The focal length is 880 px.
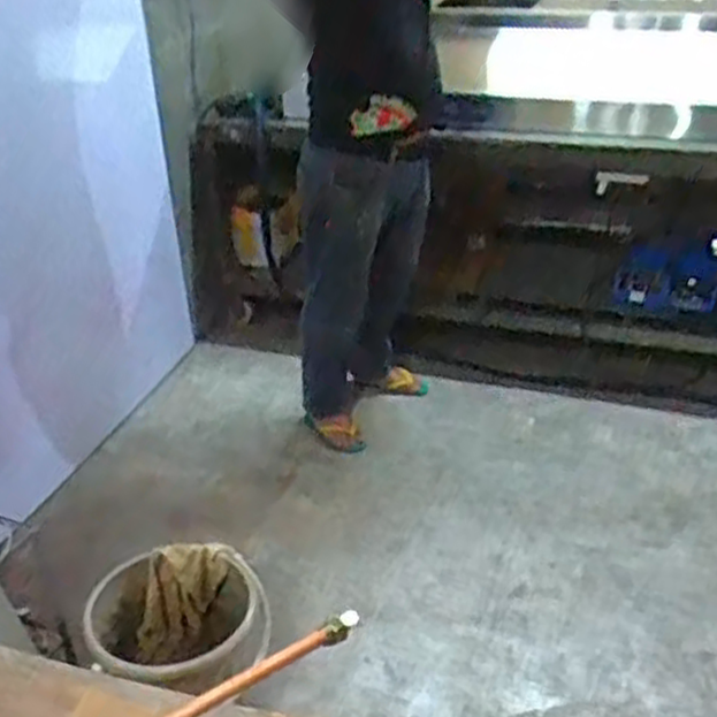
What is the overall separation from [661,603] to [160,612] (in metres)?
1.068

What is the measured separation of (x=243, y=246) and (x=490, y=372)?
879mm

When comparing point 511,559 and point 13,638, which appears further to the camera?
point 511,559

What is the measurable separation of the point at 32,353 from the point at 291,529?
0.769 m

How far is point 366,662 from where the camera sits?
5.801ft

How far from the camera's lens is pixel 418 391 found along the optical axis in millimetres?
2589

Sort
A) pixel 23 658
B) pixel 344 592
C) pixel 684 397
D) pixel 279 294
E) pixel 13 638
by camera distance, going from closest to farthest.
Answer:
pixel 23 658, pixel 13 638, pixel 344 592, pixel 684 397, pixel 279 294

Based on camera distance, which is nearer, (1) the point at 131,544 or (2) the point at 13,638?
(2) the point at 13,638

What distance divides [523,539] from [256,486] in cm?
66.3

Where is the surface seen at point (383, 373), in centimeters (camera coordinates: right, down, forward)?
(7.4, 4.7, 258.8)

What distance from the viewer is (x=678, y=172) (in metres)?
2.334

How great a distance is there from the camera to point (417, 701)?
5.537 ft

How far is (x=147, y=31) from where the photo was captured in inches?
95.59

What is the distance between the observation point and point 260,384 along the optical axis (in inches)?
102.97

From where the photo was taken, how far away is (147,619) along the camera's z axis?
1.652 meters

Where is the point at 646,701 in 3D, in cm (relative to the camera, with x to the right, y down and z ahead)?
(56.1, 66.8, 166.9)

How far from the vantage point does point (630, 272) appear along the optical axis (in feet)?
9.009

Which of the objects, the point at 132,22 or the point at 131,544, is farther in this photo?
the point at 132,22

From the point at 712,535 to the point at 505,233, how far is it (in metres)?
1.215

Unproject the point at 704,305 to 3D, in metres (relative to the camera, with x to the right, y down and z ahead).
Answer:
(0.974, -0.144, 2.514)

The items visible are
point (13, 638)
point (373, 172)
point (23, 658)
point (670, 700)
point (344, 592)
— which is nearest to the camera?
point (23, 658)

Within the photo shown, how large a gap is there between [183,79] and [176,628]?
162.4 centimetres

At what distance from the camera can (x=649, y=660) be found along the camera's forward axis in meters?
1.741
